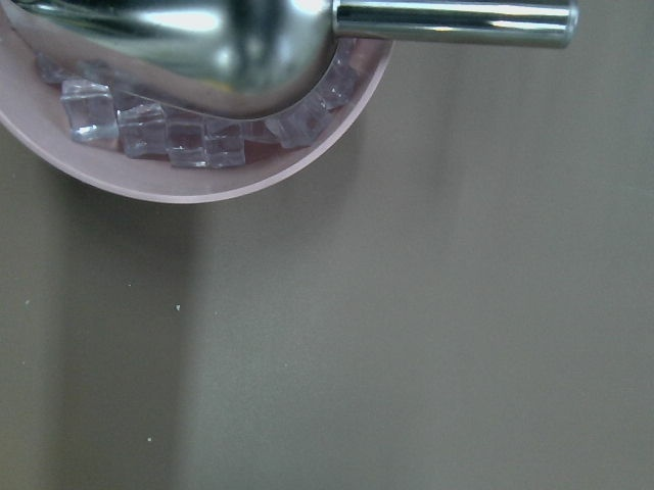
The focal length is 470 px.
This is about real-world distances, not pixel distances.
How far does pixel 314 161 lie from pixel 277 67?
0.11 meters

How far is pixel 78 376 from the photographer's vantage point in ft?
1.07

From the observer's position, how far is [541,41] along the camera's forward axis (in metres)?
0.19

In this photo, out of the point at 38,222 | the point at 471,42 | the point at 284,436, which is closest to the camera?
the point at 471,42

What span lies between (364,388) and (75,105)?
0.25 metres

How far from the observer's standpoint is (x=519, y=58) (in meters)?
0.31

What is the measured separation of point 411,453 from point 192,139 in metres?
0.27

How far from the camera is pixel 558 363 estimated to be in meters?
0.35

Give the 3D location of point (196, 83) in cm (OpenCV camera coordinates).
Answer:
(-5.9, -7.2, 21.2)

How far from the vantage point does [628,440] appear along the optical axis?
360 millimetres

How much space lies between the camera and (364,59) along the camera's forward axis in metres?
0.24

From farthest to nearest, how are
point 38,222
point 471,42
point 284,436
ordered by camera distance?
point 284,436 > point 38,222 > point 471,42

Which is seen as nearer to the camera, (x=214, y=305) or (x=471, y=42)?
(x=471, y=42)

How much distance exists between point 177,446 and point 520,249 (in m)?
0.28

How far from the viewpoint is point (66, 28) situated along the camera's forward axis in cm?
20.8

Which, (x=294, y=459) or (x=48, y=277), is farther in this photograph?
(x=294, y=459)

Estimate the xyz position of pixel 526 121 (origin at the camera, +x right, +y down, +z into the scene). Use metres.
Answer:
(0.133, -0.082, 0.317)

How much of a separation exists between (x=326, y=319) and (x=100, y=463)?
0.19 metres

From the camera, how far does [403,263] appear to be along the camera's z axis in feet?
1.08

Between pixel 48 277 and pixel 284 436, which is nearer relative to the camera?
pixel 48 277

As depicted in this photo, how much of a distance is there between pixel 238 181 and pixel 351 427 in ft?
0.68

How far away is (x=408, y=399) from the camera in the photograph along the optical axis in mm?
344

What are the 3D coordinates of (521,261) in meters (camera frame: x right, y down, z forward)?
(0.136, 0.013, 0.333)
